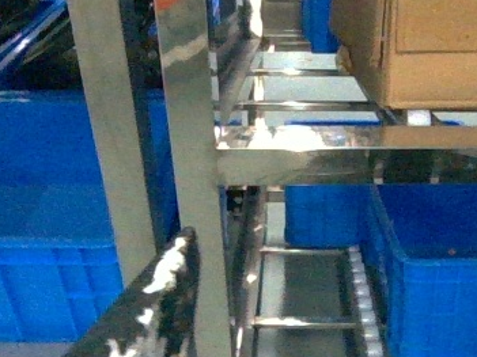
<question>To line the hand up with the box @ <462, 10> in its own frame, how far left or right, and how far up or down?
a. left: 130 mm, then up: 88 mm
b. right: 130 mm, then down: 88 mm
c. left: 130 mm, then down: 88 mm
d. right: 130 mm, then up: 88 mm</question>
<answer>b</answer>
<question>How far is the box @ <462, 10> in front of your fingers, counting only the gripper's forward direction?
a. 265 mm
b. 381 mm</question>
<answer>b</answer>
